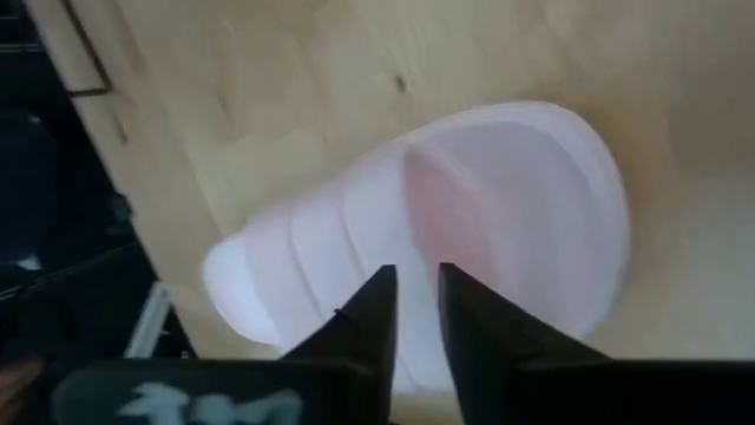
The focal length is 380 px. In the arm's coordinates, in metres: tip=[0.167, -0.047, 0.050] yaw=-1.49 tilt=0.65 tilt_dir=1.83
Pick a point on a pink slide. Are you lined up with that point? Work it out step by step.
Pink slide: at (496, 224)
Spot straight below the gripper: (478, 224)
Offset right in the image ≈ 0.006 m
Offset up in the image ≈ 0.001 m
Image right, in the arm's axes = (cos(yaw), sin(yaw)) = (cos(-1.49), sin(-1.49)) = (0.081, -0.997)
Image up, in the arm's axes = (-sin(yaw), cos(yaw)) = (0.997, 0.081)
Move = offset right × image right + offset up × image up = 0.006 × (0.081, -0.997) + 0.001 × (0.997, 0.081) = (0.001, -0.006) m
Goal = tip + move = (0.167, -0.047) + (0.001, -0.006) = (0.168, -0.053) m
Distance to move = √(0.001² + (-0.006)²) = 0.006 m
Lined up (within 0.02 m)? 0.006 < 0.02, so yes
